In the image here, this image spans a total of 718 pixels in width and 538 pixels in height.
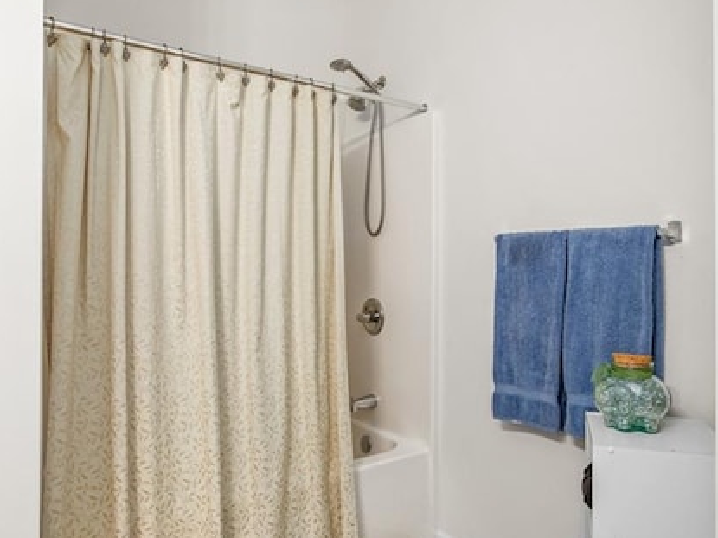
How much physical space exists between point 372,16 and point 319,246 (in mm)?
1322

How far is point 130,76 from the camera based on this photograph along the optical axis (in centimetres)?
163

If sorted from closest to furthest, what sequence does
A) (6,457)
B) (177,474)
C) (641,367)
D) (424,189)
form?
(6,457)
(641,367)
(177,474)
(424,189)

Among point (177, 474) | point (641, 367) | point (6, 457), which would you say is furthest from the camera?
point (177, 474)

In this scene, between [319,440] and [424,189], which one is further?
[424,189]

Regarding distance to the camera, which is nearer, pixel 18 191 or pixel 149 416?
pixel 18 191

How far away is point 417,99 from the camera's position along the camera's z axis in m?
2.33

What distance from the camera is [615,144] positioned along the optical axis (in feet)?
5.28

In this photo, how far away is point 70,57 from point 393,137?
126 cm

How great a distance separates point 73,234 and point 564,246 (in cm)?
140

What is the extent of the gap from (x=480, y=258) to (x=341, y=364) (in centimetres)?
64

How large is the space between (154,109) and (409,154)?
104 centimetres

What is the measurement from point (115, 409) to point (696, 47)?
184cm

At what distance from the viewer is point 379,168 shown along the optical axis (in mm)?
2471

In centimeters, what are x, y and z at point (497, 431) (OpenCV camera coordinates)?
(50, 58, 192)

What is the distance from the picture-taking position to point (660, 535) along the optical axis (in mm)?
1158

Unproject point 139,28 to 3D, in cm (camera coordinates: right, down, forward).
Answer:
(-91, -99, 236)

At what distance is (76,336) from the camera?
1.51 m

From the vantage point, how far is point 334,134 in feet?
6.63

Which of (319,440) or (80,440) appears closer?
(80,440)

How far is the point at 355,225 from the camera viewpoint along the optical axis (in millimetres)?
2601

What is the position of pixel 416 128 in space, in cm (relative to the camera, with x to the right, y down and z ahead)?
(24, -57, 227)

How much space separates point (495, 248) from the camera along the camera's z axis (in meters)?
1.93
